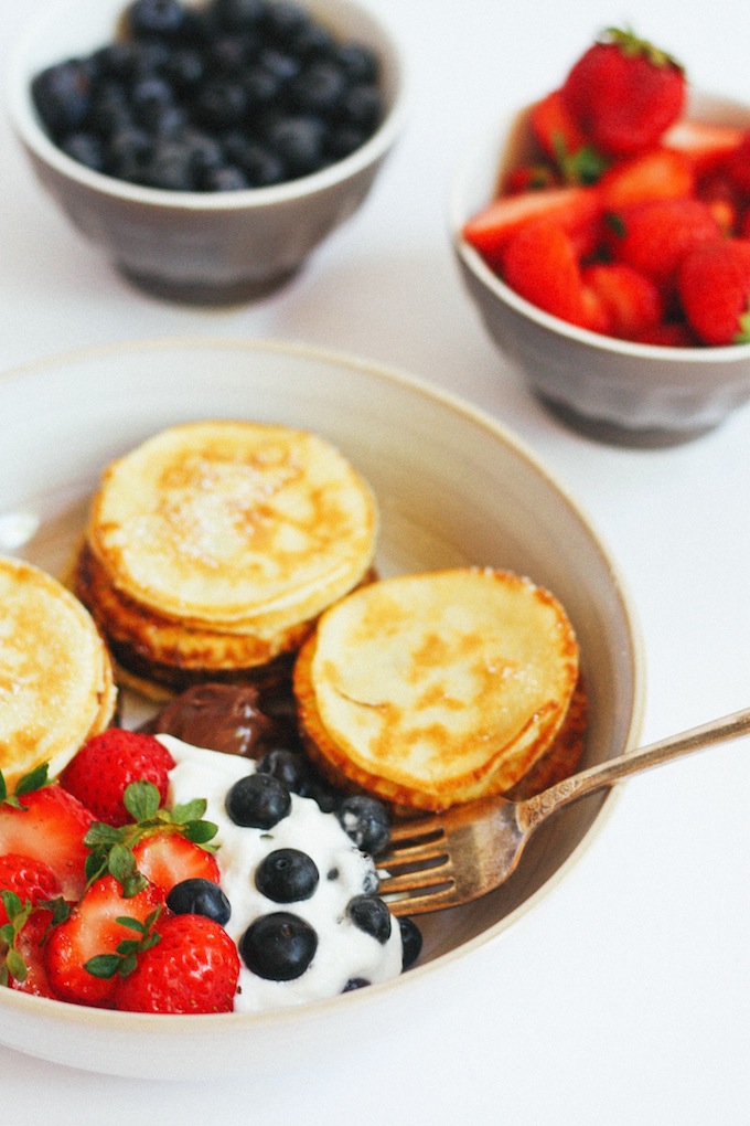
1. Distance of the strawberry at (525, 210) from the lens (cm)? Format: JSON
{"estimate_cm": 49.9}
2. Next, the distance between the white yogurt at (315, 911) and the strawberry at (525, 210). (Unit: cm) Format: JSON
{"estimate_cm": 22.4}
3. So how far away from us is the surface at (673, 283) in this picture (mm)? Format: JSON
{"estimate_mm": 490}
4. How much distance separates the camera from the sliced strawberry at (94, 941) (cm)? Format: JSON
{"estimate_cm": 36.8}
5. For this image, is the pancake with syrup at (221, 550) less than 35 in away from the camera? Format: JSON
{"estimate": true}
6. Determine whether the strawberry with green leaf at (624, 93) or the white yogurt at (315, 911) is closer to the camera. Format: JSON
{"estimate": "white yogurt"}
